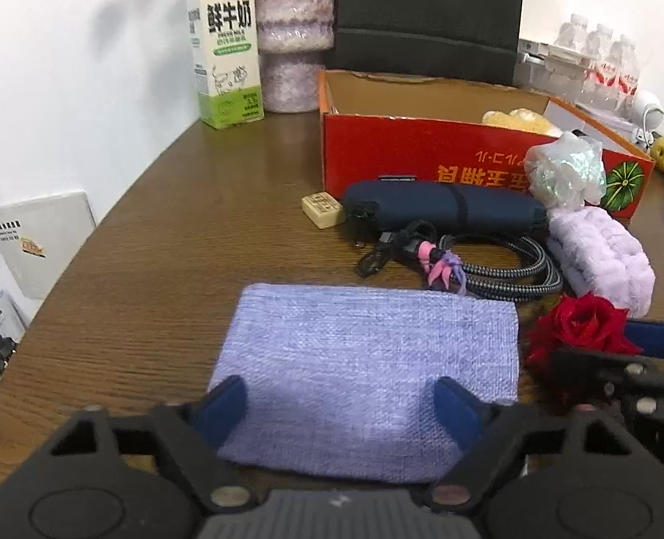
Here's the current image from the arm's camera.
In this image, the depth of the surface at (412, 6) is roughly 41.0 cm.
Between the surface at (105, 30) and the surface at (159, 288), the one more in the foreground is the surface at (159, 288).
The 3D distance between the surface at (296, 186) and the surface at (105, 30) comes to 55.9 cm.
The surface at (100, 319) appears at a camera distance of 19.8 cm.
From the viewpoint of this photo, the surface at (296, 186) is 31.9 cm away.
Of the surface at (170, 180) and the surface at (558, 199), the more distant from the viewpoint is the surface at (170, 180).
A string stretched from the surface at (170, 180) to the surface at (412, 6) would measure 38.2 cm.
